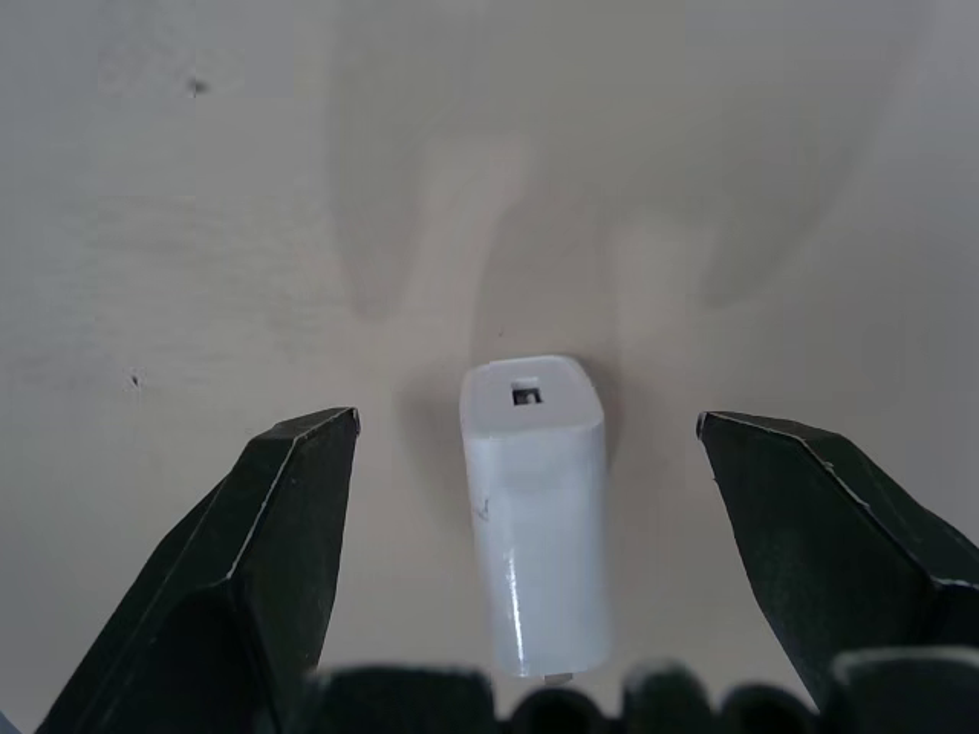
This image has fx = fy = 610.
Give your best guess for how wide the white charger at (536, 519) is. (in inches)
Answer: 0.9 inches
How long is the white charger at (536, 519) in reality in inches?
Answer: 2.2 inches
